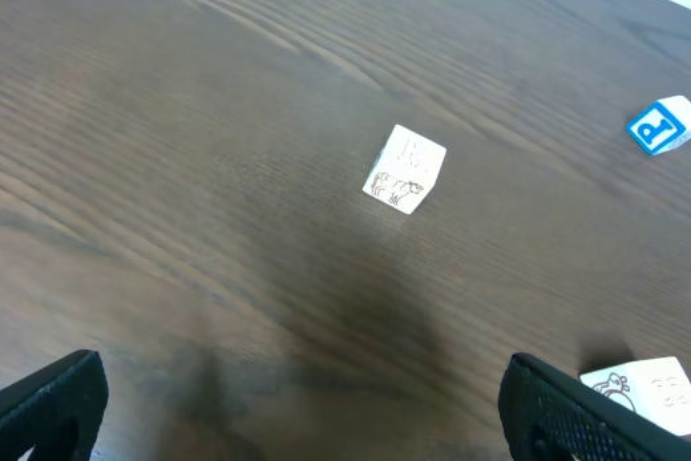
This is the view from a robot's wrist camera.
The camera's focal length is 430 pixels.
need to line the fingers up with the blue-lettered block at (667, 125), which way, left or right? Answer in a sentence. To grasp the blue-lettered block at (667, 125), the jaws have to slide right.
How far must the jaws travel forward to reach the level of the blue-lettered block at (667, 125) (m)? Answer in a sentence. Counting only the direction the gripper points, the blue-lettered block at (667, 125) is ahead of the jaw tips by 0.232 meters.
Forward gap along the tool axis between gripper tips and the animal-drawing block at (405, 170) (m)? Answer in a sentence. Only counting the approach direction, the animal-drawing block at (405, 170) is forward of the fingertip plane by 0.136 meters.
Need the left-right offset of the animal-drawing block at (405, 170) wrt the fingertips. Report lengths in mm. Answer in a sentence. Taken left-right from the claw, the animal-drawing block at (405, 170) is located 54 millimeters right.
